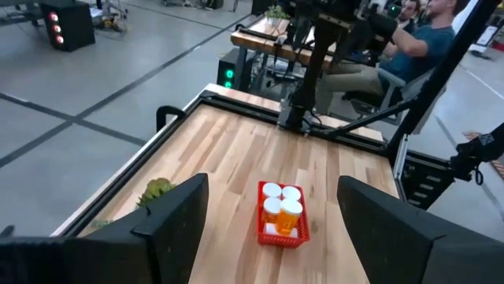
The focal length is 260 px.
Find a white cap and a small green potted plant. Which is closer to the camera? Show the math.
White cap: pixel (291, 206), depth ≈ 52.4 cm
Small green potted plant: pixel (276, 14), depth ≈ 231.5 cm
Depths: 52.4 < 231.5
Closer to the camera: white cap
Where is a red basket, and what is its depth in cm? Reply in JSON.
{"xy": [280, 241], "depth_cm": 54.3}
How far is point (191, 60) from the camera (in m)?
3.524
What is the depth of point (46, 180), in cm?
159.6
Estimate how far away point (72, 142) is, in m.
1.910
